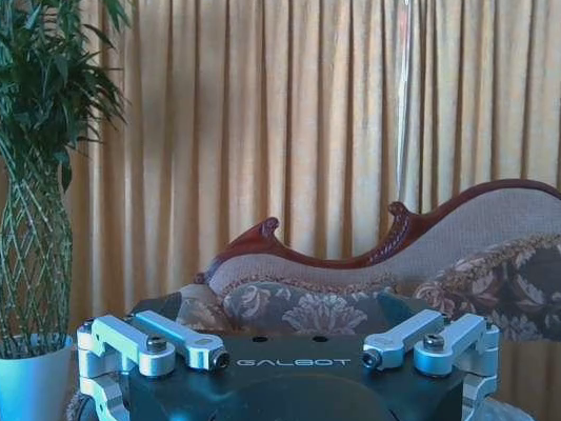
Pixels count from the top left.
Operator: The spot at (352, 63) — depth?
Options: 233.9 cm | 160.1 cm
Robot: 233.9 cm
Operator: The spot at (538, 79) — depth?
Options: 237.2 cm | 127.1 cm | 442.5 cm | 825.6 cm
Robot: 237.2 cm
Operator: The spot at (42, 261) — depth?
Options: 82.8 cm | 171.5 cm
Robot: 171.5 cm
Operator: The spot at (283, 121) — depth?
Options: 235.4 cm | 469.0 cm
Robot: 235.4 cm
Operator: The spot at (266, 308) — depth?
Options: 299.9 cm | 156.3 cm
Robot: 156.3 cm
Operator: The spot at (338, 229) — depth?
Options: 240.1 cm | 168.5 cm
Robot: 240.1 cm
